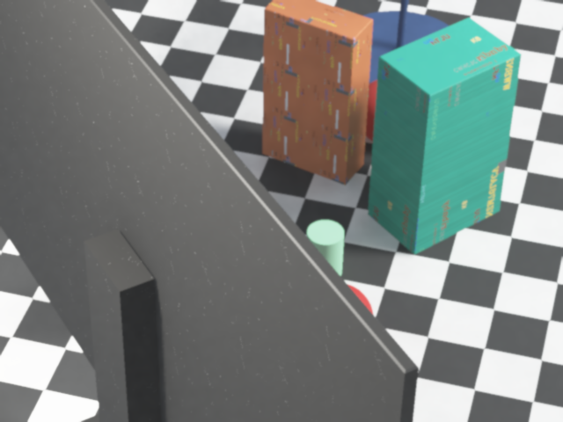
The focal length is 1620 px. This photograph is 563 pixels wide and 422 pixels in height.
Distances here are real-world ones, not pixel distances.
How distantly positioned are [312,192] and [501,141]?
7.62 inches

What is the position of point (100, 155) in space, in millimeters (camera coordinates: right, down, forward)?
(-120, -37, 1081)

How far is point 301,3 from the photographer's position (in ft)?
4.888

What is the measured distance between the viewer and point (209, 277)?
3.175 feet

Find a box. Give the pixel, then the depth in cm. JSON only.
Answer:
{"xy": [316, 87], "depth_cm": 150.7}

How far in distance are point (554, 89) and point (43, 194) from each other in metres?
0.653

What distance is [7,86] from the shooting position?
1233 mm

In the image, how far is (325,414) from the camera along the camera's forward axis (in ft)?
2.873

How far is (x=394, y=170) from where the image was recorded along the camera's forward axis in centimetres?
146.2

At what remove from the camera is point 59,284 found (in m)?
1.287

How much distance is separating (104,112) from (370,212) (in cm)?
52.4

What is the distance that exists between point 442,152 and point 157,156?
0.497 meters

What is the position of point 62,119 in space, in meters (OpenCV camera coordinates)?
(-0.152, -0.064, 1.131)

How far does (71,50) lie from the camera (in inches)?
41.85

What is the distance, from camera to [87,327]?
4.111ft

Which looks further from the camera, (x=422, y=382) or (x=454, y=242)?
(x=454, y=242)

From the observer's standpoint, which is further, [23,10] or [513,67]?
[513,67]

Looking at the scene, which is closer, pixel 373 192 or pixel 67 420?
pixel 67 420
